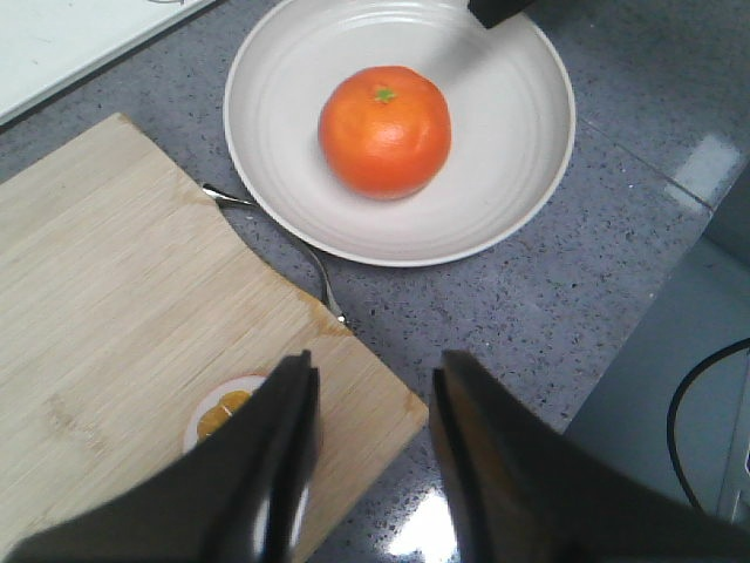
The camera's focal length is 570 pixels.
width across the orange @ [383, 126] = 2.8in
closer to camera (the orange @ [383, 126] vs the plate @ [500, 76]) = the orange
